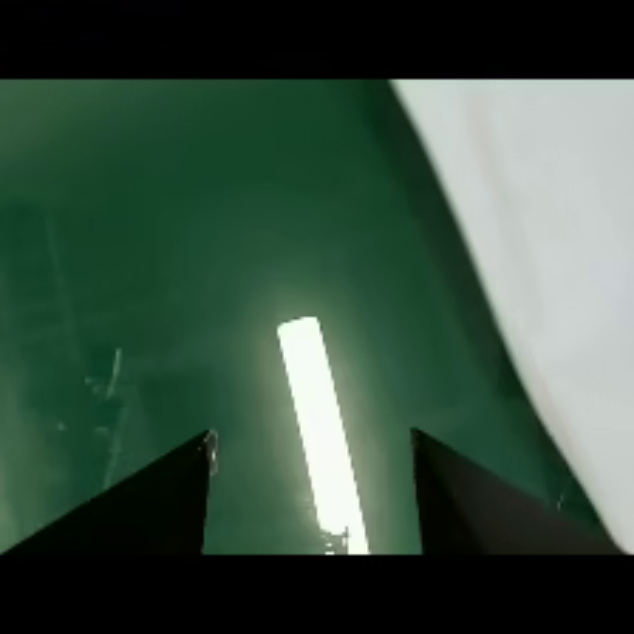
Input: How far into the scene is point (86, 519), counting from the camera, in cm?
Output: 11.4
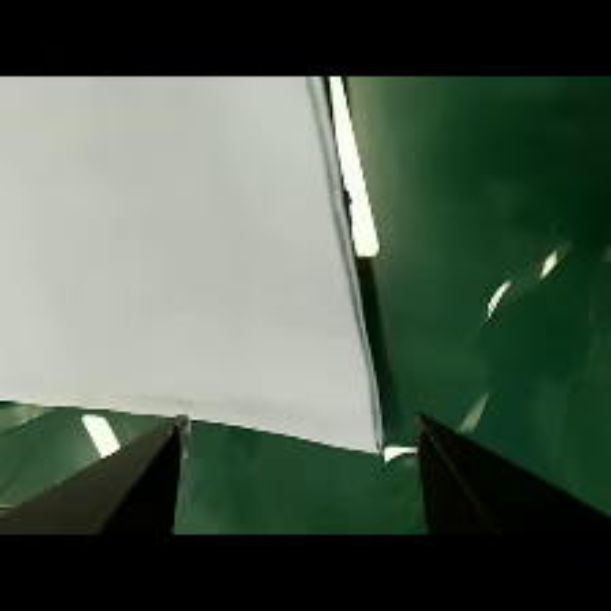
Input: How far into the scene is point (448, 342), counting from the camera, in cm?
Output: 25.8
